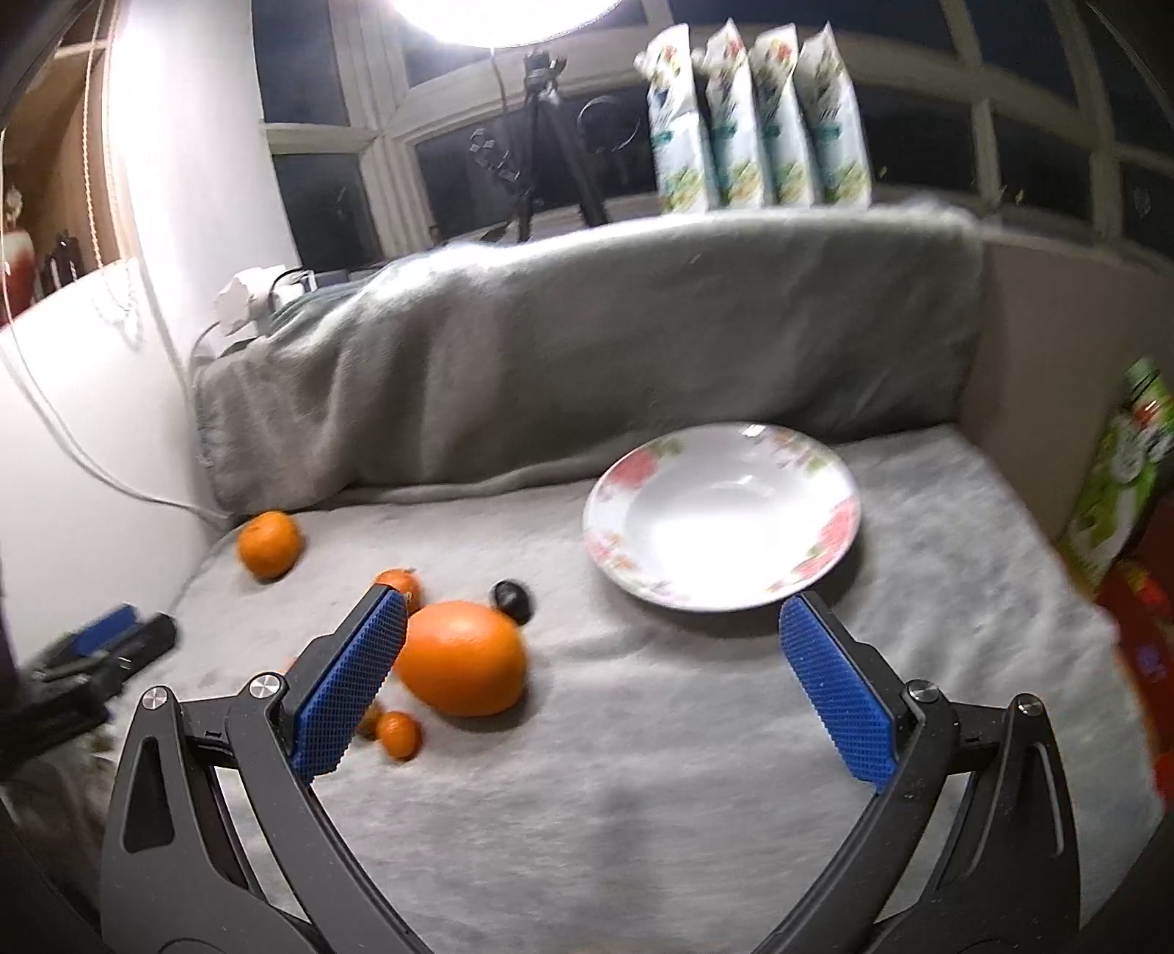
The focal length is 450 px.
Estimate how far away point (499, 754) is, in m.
0.195
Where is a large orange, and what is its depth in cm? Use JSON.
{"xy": [464, 656], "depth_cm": 19.8}
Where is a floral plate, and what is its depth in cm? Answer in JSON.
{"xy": [828, 469], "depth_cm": 28.3}
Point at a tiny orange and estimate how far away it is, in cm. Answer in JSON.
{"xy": [398, 734], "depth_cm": 19.7}
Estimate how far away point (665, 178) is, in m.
0.418
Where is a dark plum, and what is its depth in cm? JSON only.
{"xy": [512, 596], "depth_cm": 27.0}
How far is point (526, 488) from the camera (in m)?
0.403
